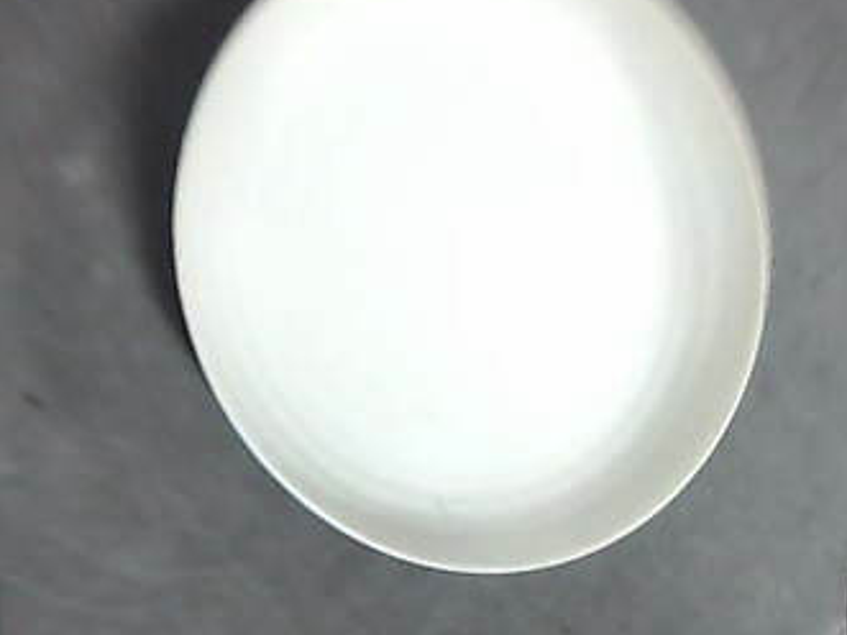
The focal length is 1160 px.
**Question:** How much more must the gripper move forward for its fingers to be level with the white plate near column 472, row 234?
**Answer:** Something like 10.5 inches.

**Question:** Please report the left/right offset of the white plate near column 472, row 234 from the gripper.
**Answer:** My estimate is 0.6 inches right.

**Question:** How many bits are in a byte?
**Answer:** Eight bits

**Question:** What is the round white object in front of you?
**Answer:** It looks like an empty dish, such as a bowl or a deep plate.

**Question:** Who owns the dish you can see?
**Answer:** I can't tell who owns it from the photo.

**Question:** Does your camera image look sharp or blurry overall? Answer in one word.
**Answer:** Blurry

